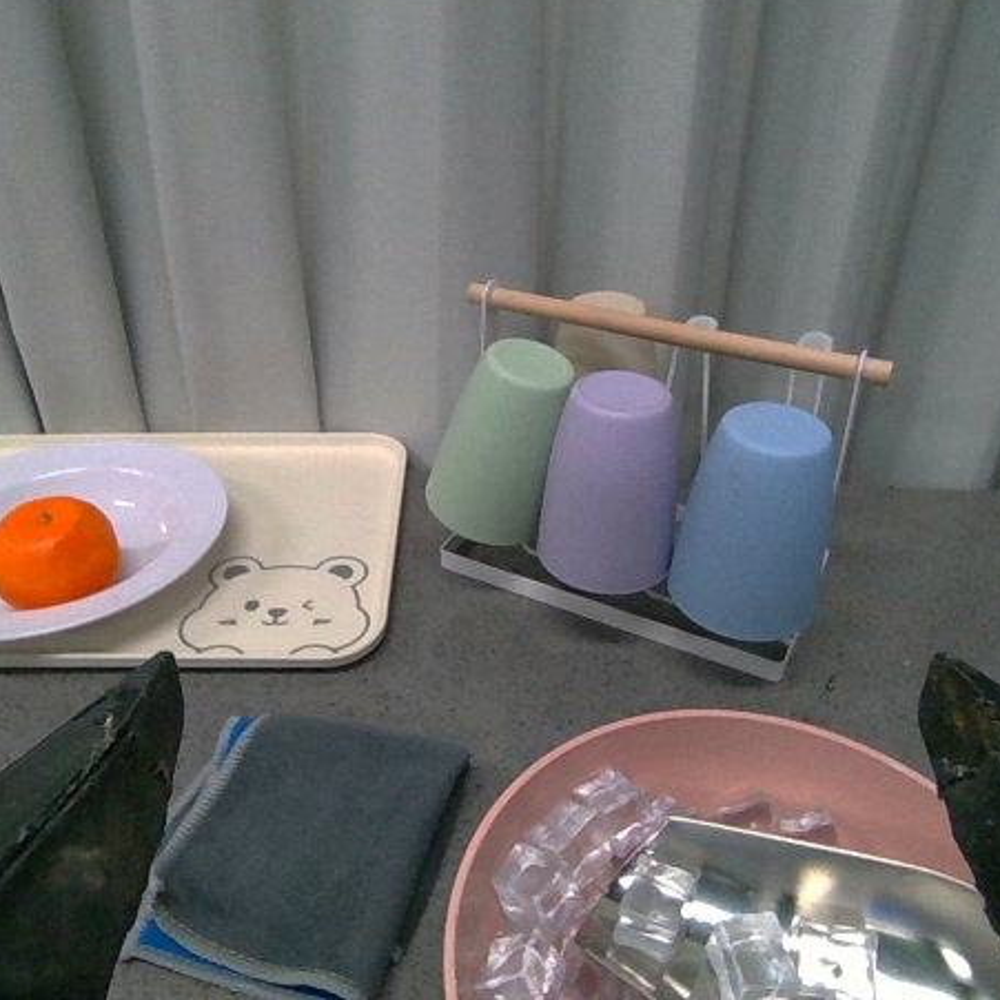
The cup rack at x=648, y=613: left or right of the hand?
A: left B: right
B
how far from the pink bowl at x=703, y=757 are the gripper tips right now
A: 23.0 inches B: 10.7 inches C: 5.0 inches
B
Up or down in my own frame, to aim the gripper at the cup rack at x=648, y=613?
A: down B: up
A
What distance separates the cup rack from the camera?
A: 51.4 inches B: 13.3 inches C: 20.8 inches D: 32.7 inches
C
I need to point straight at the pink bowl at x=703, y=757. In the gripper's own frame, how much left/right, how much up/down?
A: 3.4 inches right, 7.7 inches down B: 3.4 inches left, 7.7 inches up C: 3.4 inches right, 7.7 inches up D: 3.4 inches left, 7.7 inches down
A
